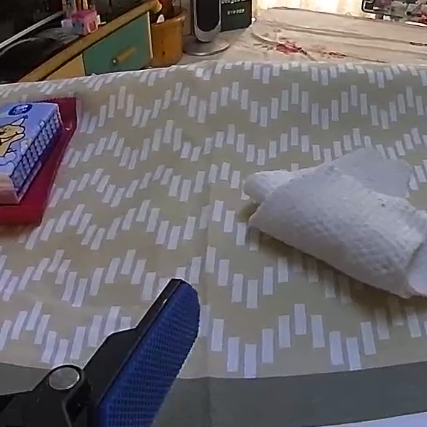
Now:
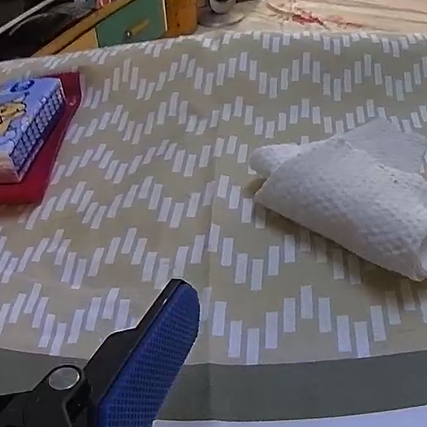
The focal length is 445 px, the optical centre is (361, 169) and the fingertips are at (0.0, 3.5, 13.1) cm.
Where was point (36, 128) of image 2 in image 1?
[35, 151]
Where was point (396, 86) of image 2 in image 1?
[381, 116]
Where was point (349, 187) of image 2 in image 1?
[340, 211]
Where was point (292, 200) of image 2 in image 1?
[285, 223]
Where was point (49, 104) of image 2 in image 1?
[47, 128]
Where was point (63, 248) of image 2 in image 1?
[64, 268]
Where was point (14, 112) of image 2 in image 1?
[13, 134]
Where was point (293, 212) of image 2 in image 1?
[286, 235]
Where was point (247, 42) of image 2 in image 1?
[238, 72]
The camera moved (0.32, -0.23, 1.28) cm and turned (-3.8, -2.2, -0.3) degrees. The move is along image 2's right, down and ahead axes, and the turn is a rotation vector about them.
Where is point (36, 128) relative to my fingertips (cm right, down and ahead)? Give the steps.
Same point in image 1: (35, 151)
Lens distortion: large, but it mostly cancels out here
With the camera's turn undone = (35, 151) rotated by (3.8, 2.2, 0.3) degrees = (59, 121)
Shift in x = 59 - 36 = 23 px
Pixels from centre = 59 - 361 = -302 px
Depth = (focal length × move right - pixels from centre × move ahead) / shift = (445 × 0.32 - (-302) × 1.28) / 23 = (142.4 - (-386.56)) / 23 = 528.96 / 23 = 23.0 cm
Right of the camera ≈ -21.0 cm
Down from the camera ≈ -2.7 cm
Offset = (right, down, depth) - fingertips = (-21.0, -2.7, 23.0) - (0.0, 3.5, 13.1) = (-21.0, -6.2, 9.9) cm
Between the fingers? no
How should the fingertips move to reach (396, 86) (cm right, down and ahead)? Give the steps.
Same point in image 1: (381, 116)
Lens distortion: small
With the camera's turn undone = (381, 116) rotated by (3.8, 2.2, 0.3) degrees = (399, 86)
Shift in x = 399 - 396 = 3 px, too small to triangulate
Depth ≈ 30.4 cm
Right of the camera = (x - centre x) × depth / focal length = (396 - 361) × 30.4 / 445 = 2.4 cm
Down from the camera = (y - centre y) × depth / focal length = (86 - 169) × 30.4 / 445 = -5.7 cm
Offset = (right, down, depth) - fingertips = (2.4, -5.7, 30.4) - (0.0, 3.5, 13.1) = (2.4, -9.2, 17.3) cm
Between the fingers? no
